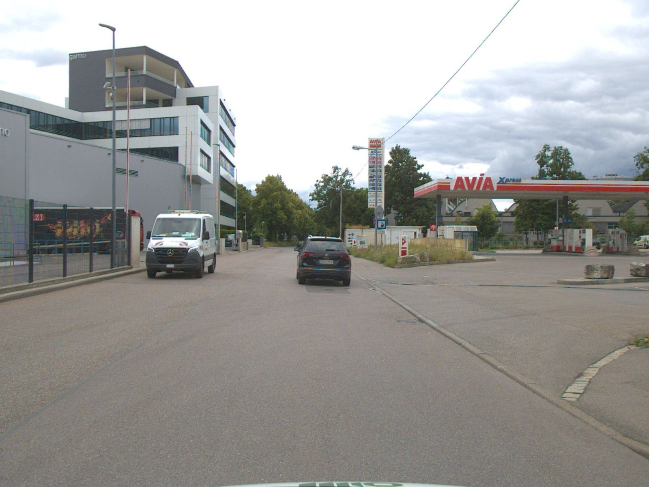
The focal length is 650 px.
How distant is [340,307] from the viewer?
49.7 ft

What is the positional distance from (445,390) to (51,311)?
8.99 m

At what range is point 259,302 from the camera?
1570 cm

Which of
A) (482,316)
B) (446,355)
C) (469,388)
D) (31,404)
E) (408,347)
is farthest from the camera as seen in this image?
(482,316)

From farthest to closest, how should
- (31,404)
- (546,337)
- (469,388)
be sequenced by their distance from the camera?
(546,337), (469,388), (31,404)

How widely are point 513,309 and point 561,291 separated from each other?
4837mm

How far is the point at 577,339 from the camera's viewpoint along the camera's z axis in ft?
34.5

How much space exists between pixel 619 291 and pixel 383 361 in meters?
13.4

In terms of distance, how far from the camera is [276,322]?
12.2m

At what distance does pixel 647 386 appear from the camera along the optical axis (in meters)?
7.14

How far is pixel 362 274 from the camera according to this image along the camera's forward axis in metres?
29.2

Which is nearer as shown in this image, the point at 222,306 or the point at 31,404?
the point at 31,404

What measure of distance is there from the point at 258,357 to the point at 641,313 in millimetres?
9071

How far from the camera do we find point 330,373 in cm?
771

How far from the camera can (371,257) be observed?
43453 millimetres

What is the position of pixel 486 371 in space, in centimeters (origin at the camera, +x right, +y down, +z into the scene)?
(204, 153, 828)

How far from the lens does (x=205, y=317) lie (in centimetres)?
1264

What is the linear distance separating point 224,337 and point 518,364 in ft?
14.7

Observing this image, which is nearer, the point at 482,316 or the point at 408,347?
the point at 408,347

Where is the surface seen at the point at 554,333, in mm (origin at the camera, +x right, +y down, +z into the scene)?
(3890, 1444, 11124)

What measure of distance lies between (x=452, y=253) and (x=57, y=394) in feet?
108

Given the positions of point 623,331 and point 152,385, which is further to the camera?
point 623,331

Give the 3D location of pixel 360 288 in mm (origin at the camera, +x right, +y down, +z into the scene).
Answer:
(1163, 1369, 20972)
